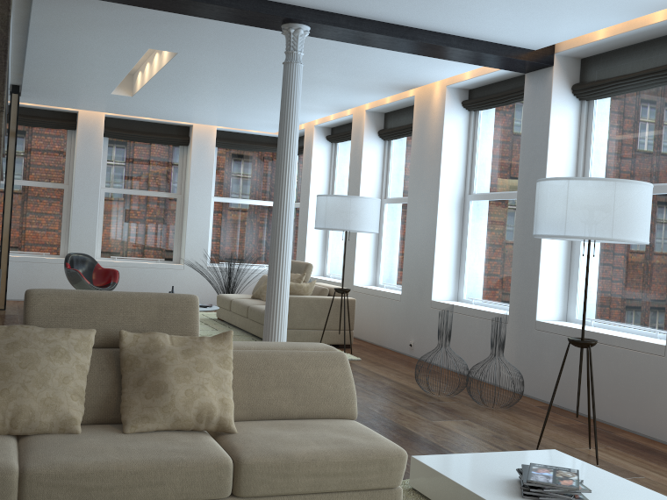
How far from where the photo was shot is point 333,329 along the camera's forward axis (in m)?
9.02

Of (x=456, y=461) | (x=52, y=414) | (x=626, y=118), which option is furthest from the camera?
(x=626, y=118)

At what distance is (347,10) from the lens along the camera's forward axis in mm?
5873

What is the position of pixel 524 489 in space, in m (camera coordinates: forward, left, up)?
(3.44, -0.84, -1.05)

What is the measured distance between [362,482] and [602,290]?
3.98 m

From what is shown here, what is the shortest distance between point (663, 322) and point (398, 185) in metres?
4.71

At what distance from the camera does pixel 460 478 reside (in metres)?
3.64

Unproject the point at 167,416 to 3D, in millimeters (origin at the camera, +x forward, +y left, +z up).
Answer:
(3269, 701, -700)

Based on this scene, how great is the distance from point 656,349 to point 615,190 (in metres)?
1.55

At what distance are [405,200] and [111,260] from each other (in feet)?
17.3

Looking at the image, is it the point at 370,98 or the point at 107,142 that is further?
the point at 107,142

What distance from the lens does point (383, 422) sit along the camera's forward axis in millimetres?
5478

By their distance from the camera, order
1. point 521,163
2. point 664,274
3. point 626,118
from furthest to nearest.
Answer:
point 521,163 → point 626,118 → point 664,274

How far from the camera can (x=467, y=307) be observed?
7807mm

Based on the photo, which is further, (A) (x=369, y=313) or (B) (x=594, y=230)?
(A) (x=369, y=313)

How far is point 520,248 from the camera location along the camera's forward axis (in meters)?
7.06

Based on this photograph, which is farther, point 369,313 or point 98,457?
point 369,313

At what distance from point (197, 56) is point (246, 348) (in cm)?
471

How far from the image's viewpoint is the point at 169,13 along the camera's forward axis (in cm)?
627

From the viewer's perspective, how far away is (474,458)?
4.01 metres

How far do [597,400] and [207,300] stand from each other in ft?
26.6

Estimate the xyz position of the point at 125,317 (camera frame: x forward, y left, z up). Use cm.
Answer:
(355, 96, -31)

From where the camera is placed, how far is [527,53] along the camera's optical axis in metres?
6.68
